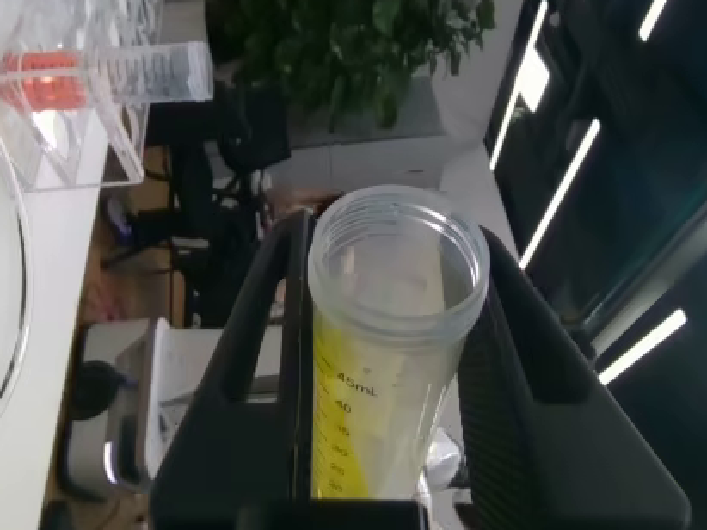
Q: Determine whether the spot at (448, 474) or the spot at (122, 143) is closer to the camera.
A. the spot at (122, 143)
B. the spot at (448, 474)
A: A
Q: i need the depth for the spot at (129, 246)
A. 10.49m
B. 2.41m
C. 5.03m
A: B
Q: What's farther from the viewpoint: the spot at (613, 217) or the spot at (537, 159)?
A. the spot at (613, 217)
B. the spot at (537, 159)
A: B
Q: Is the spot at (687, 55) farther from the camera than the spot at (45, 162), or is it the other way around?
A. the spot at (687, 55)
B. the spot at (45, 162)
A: A
